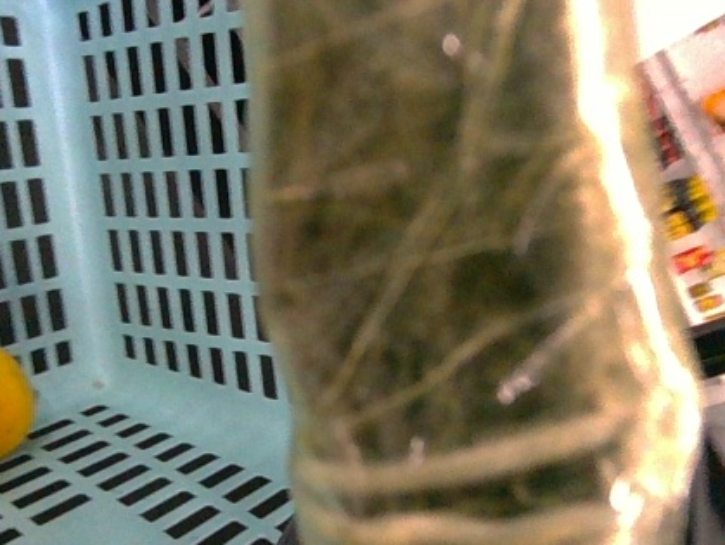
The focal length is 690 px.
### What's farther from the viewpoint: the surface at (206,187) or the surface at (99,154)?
surface at (99,154)

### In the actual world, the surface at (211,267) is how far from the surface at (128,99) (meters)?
0.086

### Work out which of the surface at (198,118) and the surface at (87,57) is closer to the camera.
surface at (198,118)

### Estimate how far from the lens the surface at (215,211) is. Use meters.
0.297

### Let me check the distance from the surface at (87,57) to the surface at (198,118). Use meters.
0.100

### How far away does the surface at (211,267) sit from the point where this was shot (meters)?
0.311

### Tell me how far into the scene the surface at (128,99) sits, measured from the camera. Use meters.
0.311

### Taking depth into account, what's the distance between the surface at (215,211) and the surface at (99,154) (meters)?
0.100

